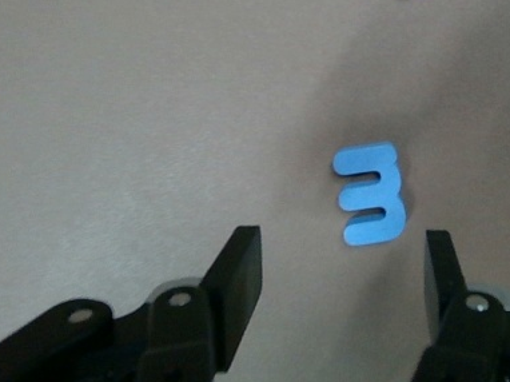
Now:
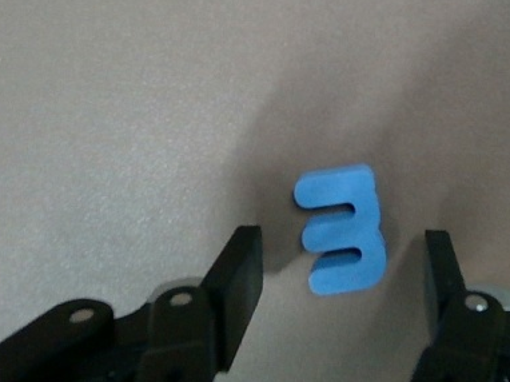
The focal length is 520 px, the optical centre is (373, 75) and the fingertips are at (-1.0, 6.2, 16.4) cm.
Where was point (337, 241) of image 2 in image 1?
[366, 202]
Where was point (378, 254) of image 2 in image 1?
[399, 213]
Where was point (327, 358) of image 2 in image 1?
[358, 301]
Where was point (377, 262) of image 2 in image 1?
[398, 219]
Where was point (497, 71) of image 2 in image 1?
[493, 67]
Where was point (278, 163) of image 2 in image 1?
[320, 140]
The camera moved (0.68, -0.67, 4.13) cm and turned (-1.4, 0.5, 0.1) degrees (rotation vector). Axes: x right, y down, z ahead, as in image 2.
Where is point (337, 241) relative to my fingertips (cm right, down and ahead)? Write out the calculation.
Same point in image 1: (366, 202)
Lens distortion: small
Without the rotation = (366, 202) rotated by (1.4, -0.5, -0.1) degrees = (362, 189)
Shift in y = 189 − 241 = -52 px
Pixels from centre = 189 − 75 = 114 px
Depth = (focal length × move down − pixels from centre × move ahead) / shift = (520 × (-0.67) − 114 × 4.13) / (-52) = (-348.4 − 470.82) / (-52) = -819.22 / (-52) = 15.8 cm
Right of the camera = (x − centre x) × depth / focal length = (337 − 373) × 15.8 / 520 = -1.1 cm
Down from the camera = (y − centre y) × depth / focal length = (241 − 75) × 15.8 / 520 = 5.0 cm
Offset = (right, down, depth) − fingertips = (-1.1, 5.0, 15.8) − (-1.0, 6.2, 16.4) = (-0.1, -1.2, -0.6) cm
Is that point where the fingertips would close? maybe
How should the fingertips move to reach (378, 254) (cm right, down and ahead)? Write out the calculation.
Same point in image 1: (399, 213)
Lens distortion: small
Without the rotation = (399, 213) rotated by (1.4, -0.5, -0.1) degrees = (395, 199)
Shift in y = 199 − 254 = -55 px
Pixels from centre = 199 − 75 = 124 px
Depth = (focal length × move down − pixels from centre × move ahead) / shift = (520 × (-0.67) − 124 × 4.13) / (-55) = (-348.4 − 512.12) / (-55) = -860.52 / (-55) = 15.6 cm
Right of the camera = (x − centre x) × depth / focal length = (378 − 373) × 15.6 / 520 = 0.1 cm
Down from the camera = (y − centre y) × depth / focal length = (254 − 75) × 15.6 / 520 = 5.4 cm
Offset = (right, down, depth) − fingertips = (0.1, 5.4, 15.6) − (-1.0, 6.2, 16.4) = (1.1, -0.8, -0.8) cm
Is that point where the fingertips would close? yes
